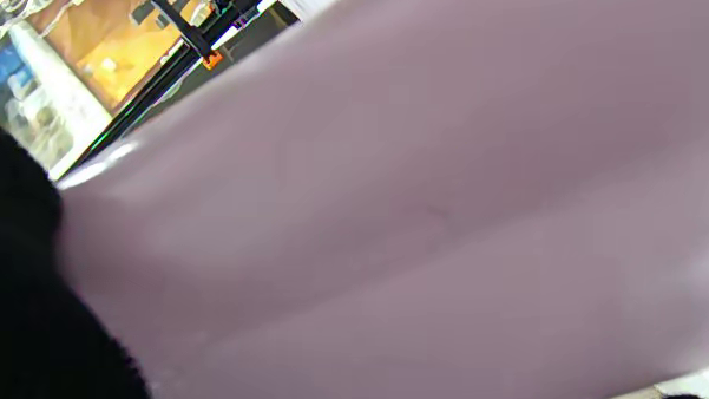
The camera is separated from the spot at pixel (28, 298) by 6.4 cm.
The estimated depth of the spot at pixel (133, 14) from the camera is 164.7 cm.
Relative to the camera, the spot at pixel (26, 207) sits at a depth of 8.2 cm.
